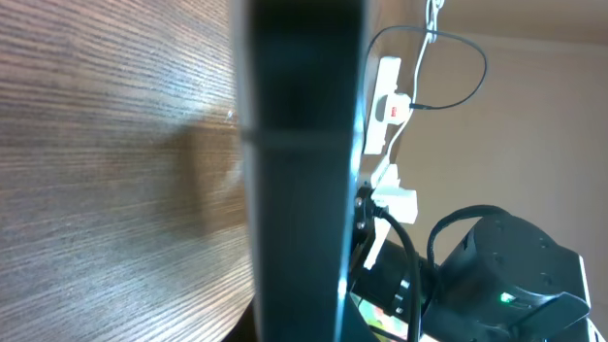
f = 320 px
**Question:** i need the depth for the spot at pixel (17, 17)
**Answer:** 11 cm

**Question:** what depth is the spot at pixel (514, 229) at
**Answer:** 21 cm

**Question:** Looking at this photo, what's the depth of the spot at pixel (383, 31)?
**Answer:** 49 cm

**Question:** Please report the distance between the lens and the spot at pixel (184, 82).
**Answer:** 18 cm

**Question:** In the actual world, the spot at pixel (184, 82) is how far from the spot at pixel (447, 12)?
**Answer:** 87 cm

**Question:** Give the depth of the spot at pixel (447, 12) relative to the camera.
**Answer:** 83 cm

